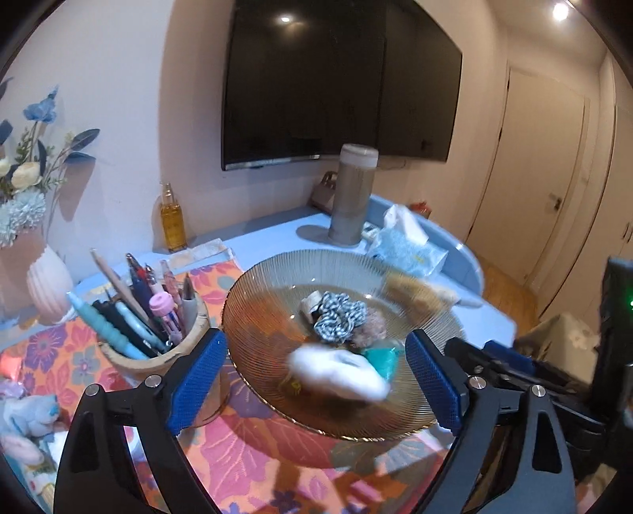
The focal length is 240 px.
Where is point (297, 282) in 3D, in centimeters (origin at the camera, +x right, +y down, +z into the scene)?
(-2.4, 2.6, 34.7)

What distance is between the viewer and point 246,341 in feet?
0.761

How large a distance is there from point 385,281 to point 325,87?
0.372 metres

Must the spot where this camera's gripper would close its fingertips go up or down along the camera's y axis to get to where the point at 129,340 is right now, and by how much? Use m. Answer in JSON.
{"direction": "down", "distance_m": 0.020}

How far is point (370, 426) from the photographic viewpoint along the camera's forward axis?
0.193 m

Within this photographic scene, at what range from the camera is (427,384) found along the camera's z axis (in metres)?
0.082

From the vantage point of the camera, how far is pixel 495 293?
1.669 m

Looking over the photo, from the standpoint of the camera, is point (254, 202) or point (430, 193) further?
point (430, 193)

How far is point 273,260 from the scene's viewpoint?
0.312 m

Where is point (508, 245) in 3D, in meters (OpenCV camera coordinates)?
(1.930, -0.181, 1.844)

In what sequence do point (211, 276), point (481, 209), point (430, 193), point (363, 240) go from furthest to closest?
point (481, 209), point (430, 193), point (363, 240), point (211, 276)

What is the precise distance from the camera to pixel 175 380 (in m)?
0.068

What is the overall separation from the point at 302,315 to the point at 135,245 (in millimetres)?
355

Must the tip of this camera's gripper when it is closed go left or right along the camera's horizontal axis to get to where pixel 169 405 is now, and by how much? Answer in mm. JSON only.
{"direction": "left", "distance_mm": 46}

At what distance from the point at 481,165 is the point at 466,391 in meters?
2.306

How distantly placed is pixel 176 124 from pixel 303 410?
467 mm

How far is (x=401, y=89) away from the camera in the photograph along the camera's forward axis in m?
0.501

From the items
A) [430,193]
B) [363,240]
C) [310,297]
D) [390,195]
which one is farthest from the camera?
[430,193]

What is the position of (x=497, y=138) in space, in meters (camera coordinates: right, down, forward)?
(1.715, -1.178, 1.561)

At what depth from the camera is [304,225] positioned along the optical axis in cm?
56.2

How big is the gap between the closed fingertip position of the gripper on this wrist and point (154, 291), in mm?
128

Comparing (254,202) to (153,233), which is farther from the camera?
(254,202)

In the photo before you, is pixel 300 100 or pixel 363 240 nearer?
pixel 300 100

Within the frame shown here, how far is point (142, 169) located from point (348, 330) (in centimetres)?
42.2

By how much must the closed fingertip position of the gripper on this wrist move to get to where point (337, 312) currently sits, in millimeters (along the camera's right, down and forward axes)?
(29, 25, 162)

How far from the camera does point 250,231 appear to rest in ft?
1.674

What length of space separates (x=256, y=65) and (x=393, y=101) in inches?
15.54
